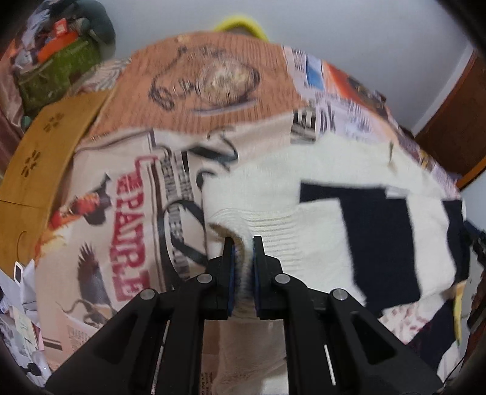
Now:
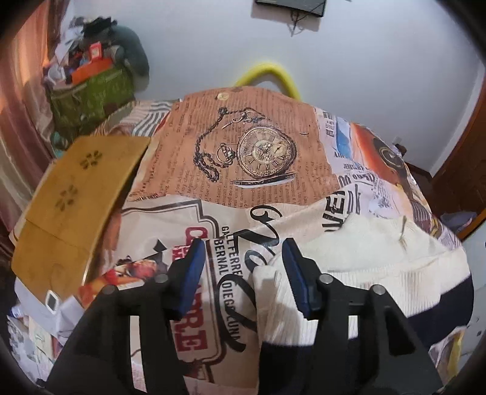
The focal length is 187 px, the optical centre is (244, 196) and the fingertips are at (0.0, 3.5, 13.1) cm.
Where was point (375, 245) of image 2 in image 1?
[357, 163]
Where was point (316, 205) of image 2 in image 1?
[280, 119]
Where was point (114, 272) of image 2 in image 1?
[58, 213]
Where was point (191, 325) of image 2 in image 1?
[131, 264]
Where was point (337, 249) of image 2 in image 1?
[309, 162]
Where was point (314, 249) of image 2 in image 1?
[280, 161]
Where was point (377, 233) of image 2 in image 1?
[359, 154]
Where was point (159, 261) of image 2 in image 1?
[103, 193]
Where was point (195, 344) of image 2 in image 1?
[136, 291]
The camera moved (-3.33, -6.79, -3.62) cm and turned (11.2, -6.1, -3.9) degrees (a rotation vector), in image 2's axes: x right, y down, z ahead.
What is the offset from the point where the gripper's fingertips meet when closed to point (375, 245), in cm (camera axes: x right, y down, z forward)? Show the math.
In image 1: (357, 163)
Lens distortion: too large to triangulate
Depth by eye ≈ 22.9 cm
Right of the camera ≈ 20.2 cm
Down from the camera ≈ 7.5 cm
Offset = (right, down, depth) − fingertips = (20.2, 7.5, 22.9) − (0.0, 3.5, 13.1) = (20.2, 4.0, 9.8) cm
Is that point where the fingertips would close? no
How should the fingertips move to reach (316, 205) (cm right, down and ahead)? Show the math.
In image 1: (280, 119)
Lens distortion: too large to triangulate
Depth by eye ≈ 27.7 cm
Right of the camera ≈ 11.3 cm
Down from the camera ≈ 1.5 cm
Offset = (right, down, depth) − fingertips = (11.3, 1.5, 27.7) − (0.0, 3.5, 13.1) = (11.3, -2.0, 14.6) cm
Is that point where the fingertips would close? no
